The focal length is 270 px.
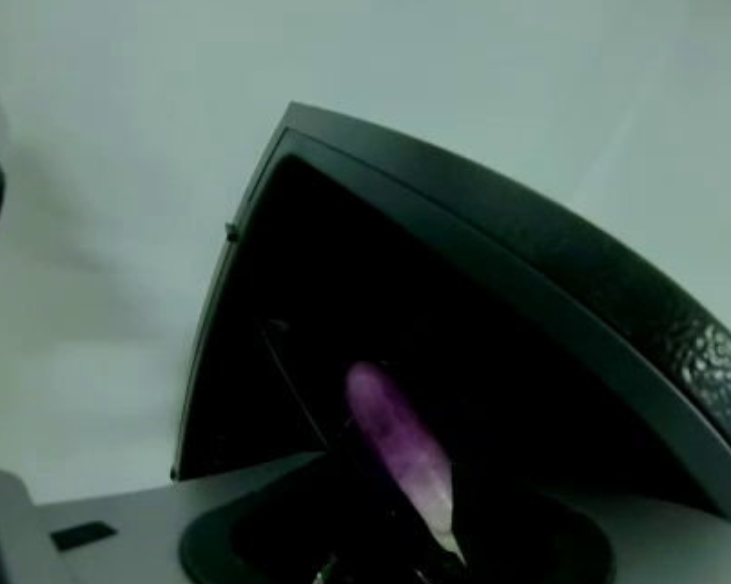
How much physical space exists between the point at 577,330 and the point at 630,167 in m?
0.665

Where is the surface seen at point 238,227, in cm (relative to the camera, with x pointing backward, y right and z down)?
(-20.5, -9.8, -5.0)

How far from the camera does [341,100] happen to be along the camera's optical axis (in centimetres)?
30.0

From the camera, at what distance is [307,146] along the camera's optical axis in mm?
160

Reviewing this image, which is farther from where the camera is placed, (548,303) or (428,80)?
(428,80)

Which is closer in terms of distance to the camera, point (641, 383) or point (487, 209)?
point (641, 383)

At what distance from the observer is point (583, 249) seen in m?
0.061

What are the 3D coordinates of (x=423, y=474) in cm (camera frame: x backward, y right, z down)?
(-13.6, 3.2, 10.6)

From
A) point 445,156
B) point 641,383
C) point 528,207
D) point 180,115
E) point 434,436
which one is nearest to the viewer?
point 641,383

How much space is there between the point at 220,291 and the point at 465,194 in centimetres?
20.0

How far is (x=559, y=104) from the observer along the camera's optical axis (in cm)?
49.6

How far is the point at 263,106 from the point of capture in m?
0.261

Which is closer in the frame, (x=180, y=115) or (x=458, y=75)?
(x=180, y=115)

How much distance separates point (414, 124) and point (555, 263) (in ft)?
1.268

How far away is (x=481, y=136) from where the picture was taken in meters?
0.450

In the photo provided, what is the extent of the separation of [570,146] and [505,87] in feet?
0.736

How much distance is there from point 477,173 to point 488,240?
25 millimetres

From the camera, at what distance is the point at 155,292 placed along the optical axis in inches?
12.06

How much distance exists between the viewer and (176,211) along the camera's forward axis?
0.274 meters

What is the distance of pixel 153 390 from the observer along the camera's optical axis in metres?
0.373

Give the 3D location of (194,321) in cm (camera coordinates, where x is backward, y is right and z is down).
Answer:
(-36.3, -24.3, 3.7)

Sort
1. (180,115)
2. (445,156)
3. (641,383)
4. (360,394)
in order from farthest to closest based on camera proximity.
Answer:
1. (180,115)
2. (360,394)
3. (445,156)
4. (641,383)

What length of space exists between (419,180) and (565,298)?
6.7 centimetres
